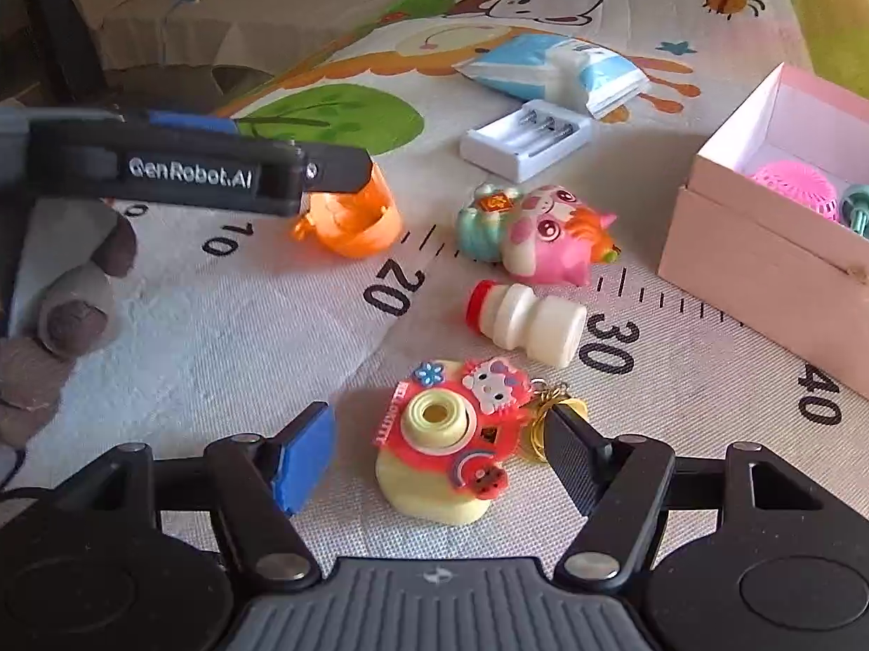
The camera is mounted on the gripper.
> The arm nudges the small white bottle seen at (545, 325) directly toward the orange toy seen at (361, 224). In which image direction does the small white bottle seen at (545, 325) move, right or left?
Left.
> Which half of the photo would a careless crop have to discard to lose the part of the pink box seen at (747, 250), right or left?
Right.
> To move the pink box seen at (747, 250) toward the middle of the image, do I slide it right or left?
Left.
